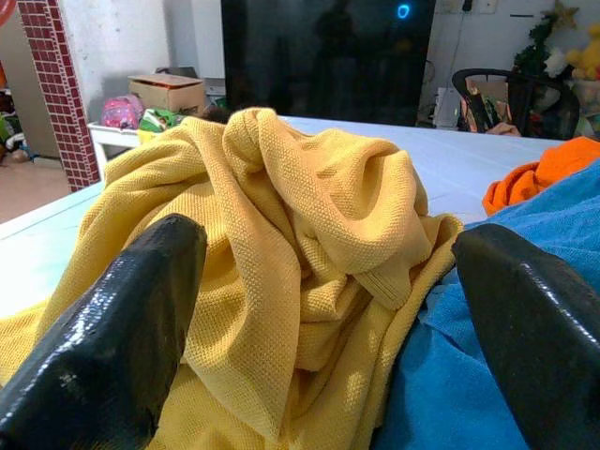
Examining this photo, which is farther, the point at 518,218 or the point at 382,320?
the point at 518,218

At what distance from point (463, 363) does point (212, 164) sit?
0.102 m

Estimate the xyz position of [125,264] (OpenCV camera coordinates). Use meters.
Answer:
(-0.032, 0.008, 0.070)

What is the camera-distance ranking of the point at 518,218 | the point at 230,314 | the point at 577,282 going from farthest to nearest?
the point at 518,218 > the point at 230,314 > the point at 577,282

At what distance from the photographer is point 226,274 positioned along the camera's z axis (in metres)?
0.124

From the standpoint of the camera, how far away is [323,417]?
11.6 centimetres

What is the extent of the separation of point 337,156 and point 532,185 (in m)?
0.214

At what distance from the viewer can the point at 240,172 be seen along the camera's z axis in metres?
0.140

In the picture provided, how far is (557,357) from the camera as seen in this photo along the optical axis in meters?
0.065

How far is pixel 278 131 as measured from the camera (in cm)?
13.6

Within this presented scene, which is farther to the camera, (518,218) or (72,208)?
(72,208)

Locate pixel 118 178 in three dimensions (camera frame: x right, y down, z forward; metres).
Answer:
(-0.077, -0.019, 0.162)

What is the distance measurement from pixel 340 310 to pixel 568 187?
0.124 meters

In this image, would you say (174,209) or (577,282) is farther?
(174,209)

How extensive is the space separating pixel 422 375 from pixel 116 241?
0.380 feet

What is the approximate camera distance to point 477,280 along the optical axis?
0.298 ft

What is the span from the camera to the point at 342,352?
0.128m

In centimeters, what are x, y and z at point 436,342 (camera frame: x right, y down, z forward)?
(4.1, 3.6, 11.4)

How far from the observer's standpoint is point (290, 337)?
0.116m

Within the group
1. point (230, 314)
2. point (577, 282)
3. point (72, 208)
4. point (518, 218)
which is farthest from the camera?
point (72, 208)

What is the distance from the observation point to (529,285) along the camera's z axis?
0.231 feet

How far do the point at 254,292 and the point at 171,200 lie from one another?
0.196 feet

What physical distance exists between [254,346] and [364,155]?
83 millimetres
